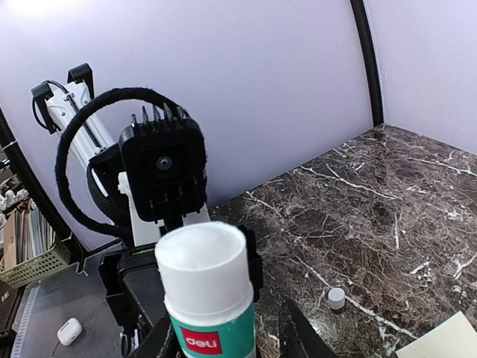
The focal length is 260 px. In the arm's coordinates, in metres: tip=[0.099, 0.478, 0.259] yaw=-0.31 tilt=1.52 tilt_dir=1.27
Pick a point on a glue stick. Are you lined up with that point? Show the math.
Glue stick: at (201, 257)
Spot straight below the gripper: below the image
Offset right in the image ≈ 0.008 m
Offset up in the image ≈ -0.019 m, after correcting for the viewing angle (in raw pixels, the point is above the landing spot)
Image right, in the arm's axes = (cos(yaw), sin(yaw)) = (cos(-0.31), sin(-0.31)) = (0.952, -0.305)
Image up, in the arm's axes = (-sin(yaw), cos(yaw)) = (0.305, 0.952)
Move = offset right · image right + offset up · image up = 0.008 · (0.952, -0.305) + (-0.019) · (0.305, 0.952) = (0.002, -0.021) m
Target = tip + move = (0.099, 0.478) + (0.002, -0.021) = (0.101, 0.457) m
Distance to move = √(0.002² + (-0.021)²) = 0.021 m
Lined up (within 0.02 m)? 0.021 ≥ 0.02, so no
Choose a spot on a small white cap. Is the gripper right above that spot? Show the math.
Small white cap: at (337, 294)
Spot straight below the gripper: below the image
Offset right in the image ≈ 0.079 m
Offset up in the image ≈ 0.136 m
Image right, in the arm's axes = (cos(yaw), sin(yaw)) = (cos(-0.31), sin(-0.31)) = (0.952, -0.305)
Image up, in the arm's axes = (-sin(yaw), cos(yaw)) = (0.305, 0.952)
Move = offset right · image right + offset up · image up = 0.079 · (0.952, -0.305) + 0.136 · (0.305, 0.952) = (0.117, 0.105) m
Target = tip + move = (0.099, 0.478) + (0.117, 0.105) = (0.216, 0.583) m
Distance to move = √(0.117² + 0.105²) = 0.157 m
Lined up (within 0.02 m)? 0.157 ≥ 0.02, so no
